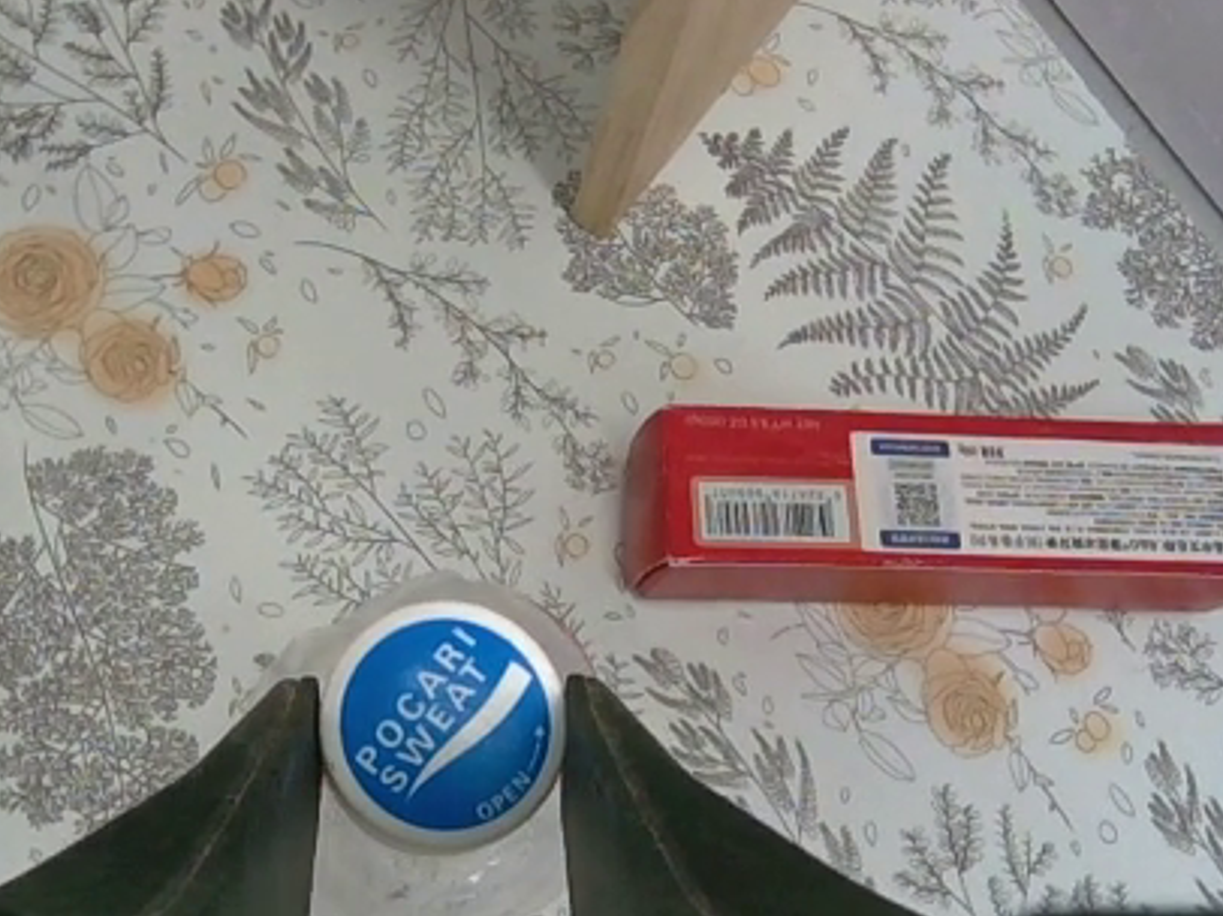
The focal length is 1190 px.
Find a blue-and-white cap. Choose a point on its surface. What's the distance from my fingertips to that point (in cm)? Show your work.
Where the fingertips would meet: at (441, 708), depth ≈ 14.9 cm
Blue-and-white cap: at (441, 721), depth ≈ 14.2 cm
Ahead = object depth − fingertip depth = 14.2 − 14.9 = -0.7 cm
Right of the fingertips ≈ 0.0 cm
Down from the fingertips ≈ 0.1 cm
Total distance = √(ahead² + right² + down²) = √((-0.7)² + 0.0² + 0.1²) = 0.7 cm
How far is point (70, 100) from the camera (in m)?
0.40
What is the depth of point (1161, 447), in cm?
34.9
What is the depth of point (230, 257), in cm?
38.7
